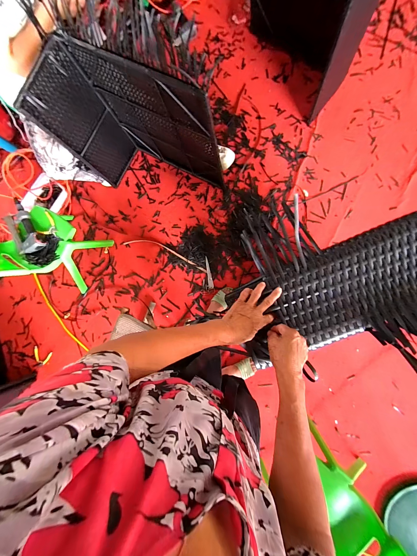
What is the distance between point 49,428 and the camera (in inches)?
6.39

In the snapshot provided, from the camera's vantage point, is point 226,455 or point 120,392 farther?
point 120,392

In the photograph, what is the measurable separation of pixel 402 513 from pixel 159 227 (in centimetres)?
182.3

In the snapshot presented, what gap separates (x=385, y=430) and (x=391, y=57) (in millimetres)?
1849

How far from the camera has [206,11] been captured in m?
1.322

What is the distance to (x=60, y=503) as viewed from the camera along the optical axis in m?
0.137

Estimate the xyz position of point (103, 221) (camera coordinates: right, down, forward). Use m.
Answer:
(-0.647, -0.351, 1.377)

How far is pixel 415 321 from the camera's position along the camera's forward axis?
433 mm

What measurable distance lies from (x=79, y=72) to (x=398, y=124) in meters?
1.473

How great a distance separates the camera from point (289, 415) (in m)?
0.365

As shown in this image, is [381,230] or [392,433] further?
[392,433]

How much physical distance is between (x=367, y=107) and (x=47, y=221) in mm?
1743

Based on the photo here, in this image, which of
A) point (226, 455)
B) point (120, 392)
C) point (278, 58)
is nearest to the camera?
point (226, 455)

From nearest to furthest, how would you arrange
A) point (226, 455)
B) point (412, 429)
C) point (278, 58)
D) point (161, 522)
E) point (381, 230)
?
point (161, 522) < point (226, 455) < point (381, 230) < point (412, 429) < point (278, 58)

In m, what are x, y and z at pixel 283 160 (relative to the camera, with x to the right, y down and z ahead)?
(0.407, -0.638, 1.212)

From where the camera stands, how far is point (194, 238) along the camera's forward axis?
49.42 inches

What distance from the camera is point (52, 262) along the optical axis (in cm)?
107.4

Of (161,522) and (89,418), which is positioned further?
(89,418)

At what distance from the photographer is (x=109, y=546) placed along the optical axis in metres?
0.133

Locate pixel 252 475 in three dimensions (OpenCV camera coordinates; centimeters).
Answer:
(6.1, 27.1, 30.6)

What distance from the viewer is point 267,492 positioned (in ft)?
0.944

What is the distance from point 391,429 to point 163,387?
1.256 metres

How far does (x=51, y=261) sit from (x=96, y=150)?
606mm
